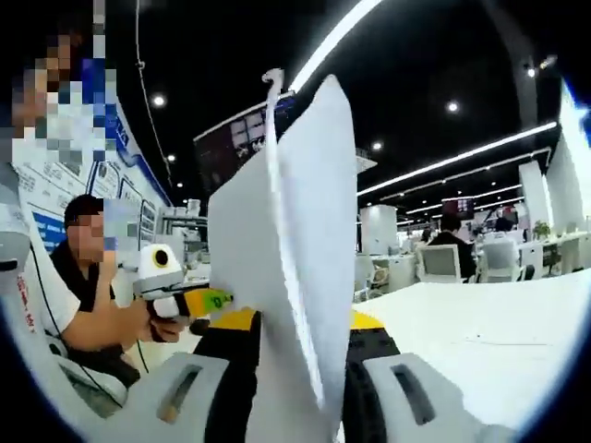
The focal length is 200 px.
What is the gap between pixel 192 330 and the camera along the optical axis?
40.7 centimetres

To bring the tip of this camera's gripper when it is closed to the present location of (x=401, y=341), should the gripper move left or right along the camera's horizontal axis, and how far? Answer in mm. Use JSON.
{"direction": "right", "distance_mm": 231}

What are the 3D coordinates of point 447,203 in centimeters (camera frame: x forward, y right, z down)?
(216.5, 217.9, -30.1)

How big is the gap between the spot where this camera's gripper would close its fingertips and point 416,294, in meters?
0.817

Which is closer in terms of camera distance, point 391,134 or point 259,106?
point 259,106

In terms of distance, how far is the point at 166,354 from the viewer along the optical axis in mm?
266

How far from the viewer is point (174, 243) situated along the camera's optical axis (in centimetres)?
377.0

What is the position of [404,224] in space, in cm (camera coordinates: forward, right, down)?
(650.7, 405.6, 1.2)

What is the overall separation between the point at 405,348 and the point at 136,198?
3.595m

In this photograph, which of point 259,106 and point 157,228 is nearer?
point 259,106

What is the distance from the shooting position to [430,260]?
59.59 inches

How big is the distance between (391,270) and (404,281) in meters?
0.316

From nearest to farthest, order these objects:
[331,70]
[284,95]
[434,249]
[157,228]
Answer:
1. [284,95]
2. [434,249]
3. [331,70]
4. [157,228]

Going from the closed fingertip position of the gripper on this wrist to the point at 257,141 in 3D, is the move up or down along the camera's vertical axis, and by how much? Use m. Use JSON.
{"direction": "up", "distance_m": 0.401}

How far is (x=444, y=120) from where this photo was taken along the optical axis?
2272 millimetres

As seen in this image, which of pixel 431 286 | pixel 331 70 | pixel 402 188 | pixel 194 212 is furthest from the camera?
pixel 402 188

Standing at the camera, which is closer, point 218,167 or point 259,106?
point 259,106

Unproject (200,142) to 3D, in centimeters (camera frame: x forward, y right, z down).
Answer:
(86.3, -49.4, -42.6)

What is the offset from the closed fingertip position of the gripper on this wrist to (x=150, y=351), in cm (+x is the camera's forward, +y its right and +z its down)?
(13.1, -32.0, 21.5)

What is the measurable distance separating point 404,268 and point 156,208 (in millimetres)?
5337

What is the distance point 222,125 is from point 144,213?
10.589 ft

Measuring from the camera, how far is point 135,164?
7.099ft

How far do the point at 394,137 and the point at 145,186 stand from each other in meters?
4.760

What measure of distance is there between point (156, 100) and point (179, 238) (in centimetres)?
320.2

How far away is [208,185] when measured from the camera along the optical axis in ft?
2.977

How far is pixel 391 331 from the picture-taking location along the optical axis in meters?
0.404

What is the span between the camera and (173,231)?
520.2 centimetres
